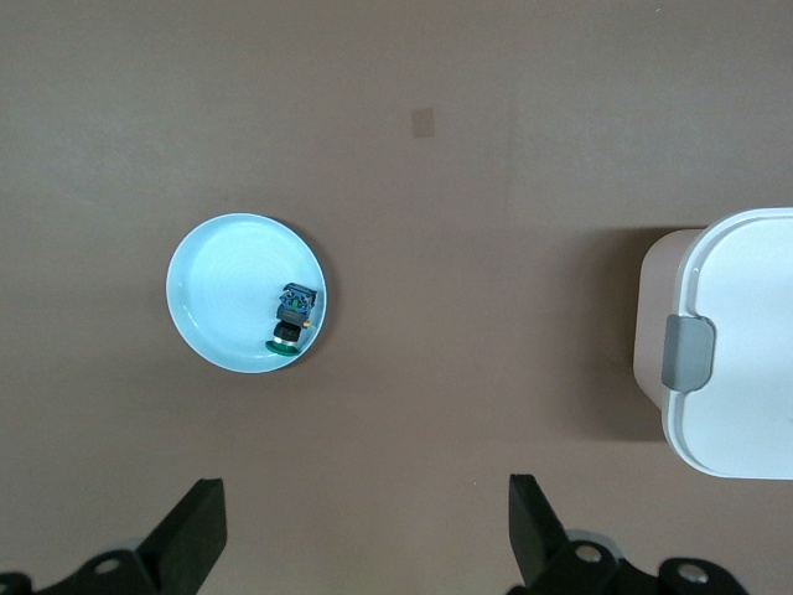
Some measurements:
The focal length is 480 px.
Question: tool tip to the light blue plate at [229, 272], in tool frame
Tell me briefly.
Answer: It needs 18.9 cm left, 6.3 cm up and 40.0 cm forward.

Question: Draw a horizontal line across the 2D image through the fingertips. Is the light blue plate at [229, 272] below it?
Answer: No.

